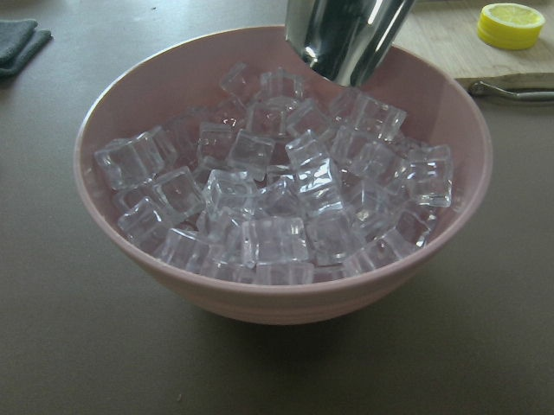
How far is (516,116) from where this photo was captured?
355 millimetres

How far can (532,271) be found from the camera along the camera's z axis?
25.4cm

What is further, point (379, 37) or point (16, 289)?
point (16, 289)

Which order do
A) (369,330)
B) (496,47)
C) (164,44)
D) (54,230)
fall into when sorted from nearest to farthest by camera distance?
(369,330)
(54,230)
(496,47)
(164,44)

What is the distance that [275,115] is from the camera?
260 millimetres

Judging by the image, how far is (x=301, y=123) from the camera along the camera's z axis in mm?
252

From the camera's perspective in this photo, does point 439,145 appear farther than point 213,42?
No

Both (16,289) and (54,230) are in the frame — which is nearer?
(16,289)

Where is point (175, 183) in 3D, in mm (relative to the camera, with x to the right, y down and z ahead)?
(-55, -14, 215)

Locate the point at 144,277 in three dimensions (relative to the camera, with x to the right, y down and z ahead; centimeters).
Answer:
(-8.4, 4.3, 25.5)

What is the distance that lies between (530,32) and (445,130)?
0.851 feet

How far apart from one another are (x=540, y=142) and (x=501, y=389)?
0.721ft

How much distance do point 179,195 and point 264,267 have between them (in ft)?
0.224

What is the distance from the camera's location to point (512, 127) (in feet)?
1.134

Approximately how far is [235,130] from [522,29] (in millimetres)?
313

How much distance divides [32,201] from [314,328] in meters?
0.227

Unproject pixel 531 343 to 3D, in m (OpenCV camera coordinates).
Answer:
(0.142, 0.075, 0.224)

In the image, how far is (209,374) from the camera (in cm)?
21.6

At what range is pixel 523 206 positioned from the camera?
0.289 m

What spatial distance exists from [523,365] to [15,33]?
0.565 metres

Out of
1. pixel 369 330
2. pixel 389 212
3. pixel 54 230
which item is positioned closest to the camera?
pixel 389 212

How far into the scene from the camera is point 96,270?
0.852ft

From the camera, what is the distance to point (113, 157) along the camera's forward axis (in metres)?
0.201
